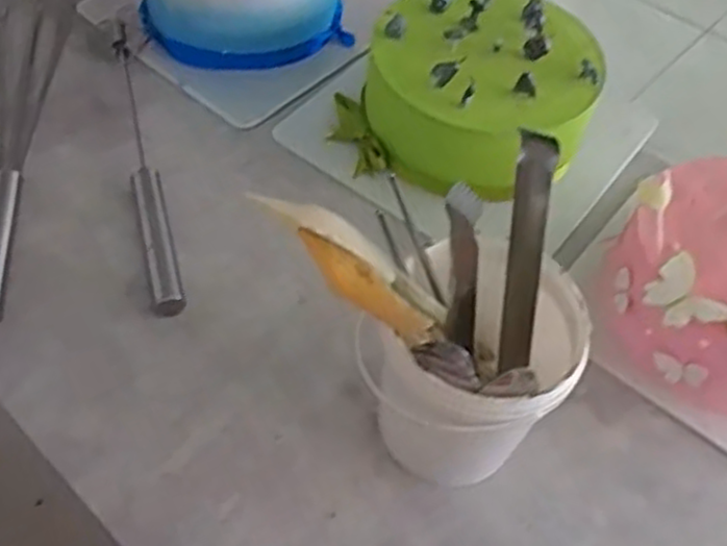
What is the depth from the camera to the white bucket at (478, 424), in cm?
46.9
